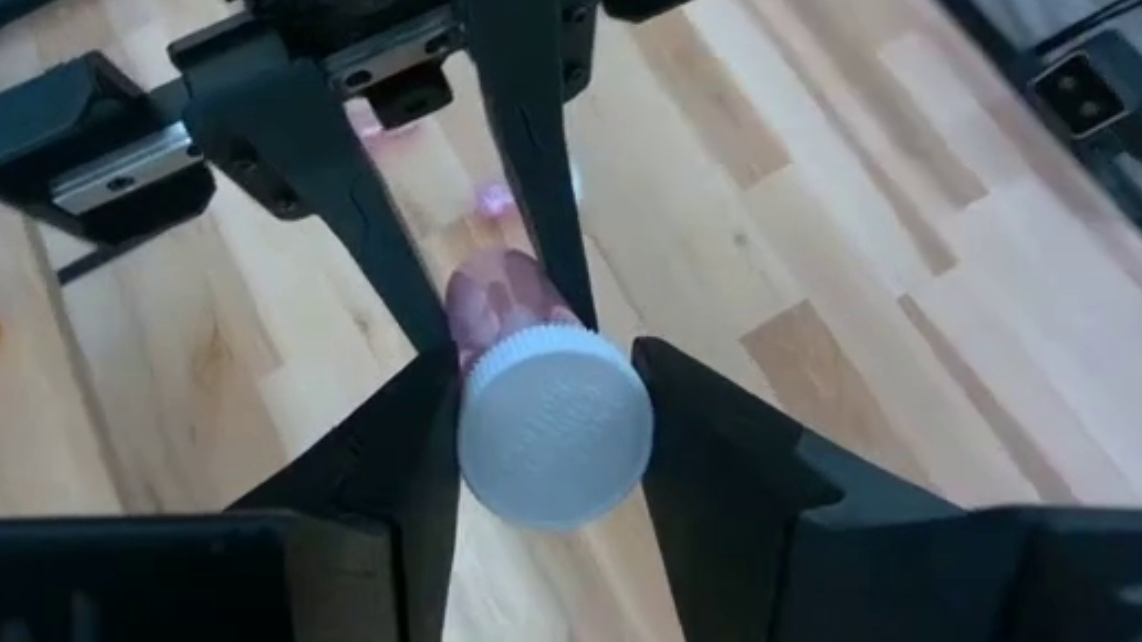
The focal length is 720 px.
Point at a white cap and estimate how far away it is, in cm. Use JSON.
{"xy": [554, 417], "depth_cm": 8.9}
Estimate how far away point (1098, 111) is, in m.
0.40
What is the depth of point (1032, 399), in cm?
39.3
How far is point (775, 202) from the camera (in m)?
0.43
